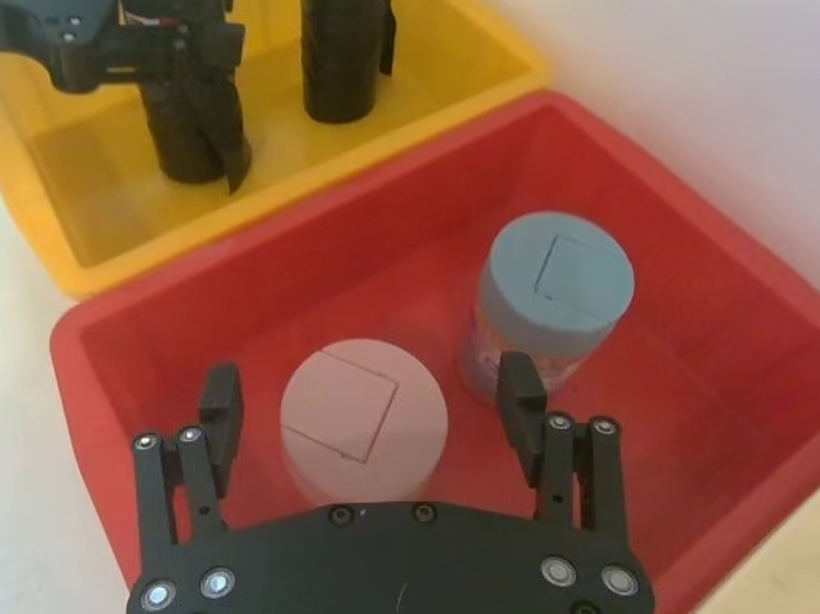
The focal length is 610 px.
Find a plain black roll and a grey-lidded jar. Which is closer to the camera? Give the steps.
Plain black roll: at (346, 2), depth ≈ 28.7 cm
Grey-lidded jar: at (552, 293), depth ≈ 19.5 cm
Compare the depths: 19.5 < 28.7
Closer: grey-lidded jar
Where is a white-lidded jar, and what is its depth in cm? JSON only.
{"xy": [365, 417], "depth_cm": 17.0}
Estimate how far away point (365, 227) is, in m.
0.258
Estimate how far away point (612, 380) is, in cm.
26.7
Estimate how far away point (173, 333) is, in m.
0.235
